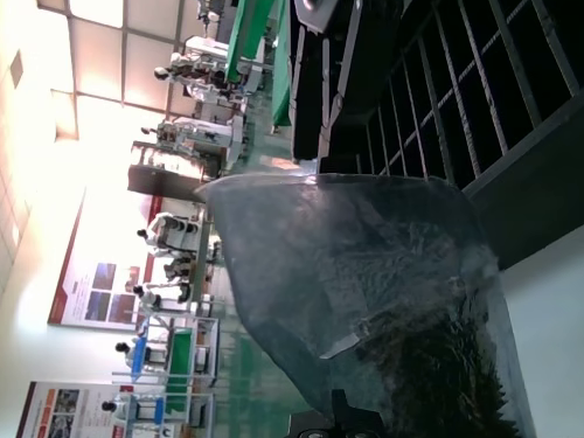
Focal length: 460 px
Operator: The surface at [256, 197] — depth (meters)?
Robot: About 0.204 m from the camera.
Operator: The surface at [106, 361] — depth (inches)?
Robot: Maybe 281.9 in.
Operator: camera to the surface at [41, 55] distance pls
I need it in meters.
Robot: About 7.333 m from the camera.
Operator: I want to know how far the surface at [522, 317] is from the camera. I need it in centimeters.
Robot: Approximately 44.7 cm.
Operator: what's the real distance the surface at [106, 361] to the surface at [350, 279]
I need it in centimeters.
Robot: Looks like 785.8 cm.
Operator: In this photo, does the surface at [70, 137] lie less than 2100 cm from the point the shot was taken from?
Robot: Yes
